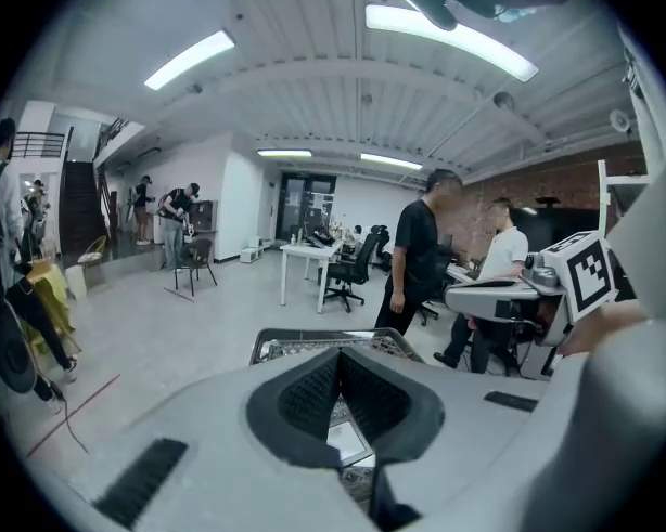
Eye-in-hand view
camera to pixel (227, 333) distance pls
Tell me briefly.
Around 4.5 feet.
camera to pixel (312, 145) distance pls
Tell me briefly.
Around 10.2 feet.
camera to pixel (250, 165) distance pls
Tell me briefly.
Around 11.2 feet.
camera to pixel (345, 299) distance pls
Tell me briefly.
Around 7.4 feet.
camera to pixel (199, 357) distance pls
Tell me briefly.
Around 3.3 feet.
